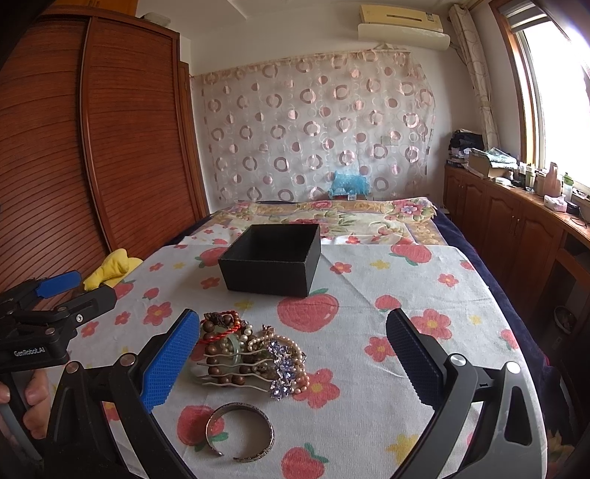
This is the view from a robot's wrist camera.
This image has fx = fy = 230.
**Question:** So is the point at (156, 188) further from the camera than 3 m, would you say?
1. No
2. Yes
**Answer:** 1

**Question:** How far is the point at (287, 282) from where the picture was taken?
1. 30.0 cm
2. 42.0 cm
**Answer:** 1

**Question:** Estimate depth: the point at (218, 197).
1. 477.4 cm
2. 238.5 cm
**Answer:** 2

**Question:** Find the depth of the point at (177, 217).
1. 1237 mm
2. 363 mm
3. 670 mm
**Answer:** 1

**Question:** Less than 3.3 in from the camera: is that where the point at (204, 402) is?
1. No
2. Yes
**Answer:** 1

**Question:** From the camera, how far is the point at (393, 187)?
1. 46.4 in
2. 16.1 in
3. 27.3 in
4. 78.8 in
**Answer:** 4

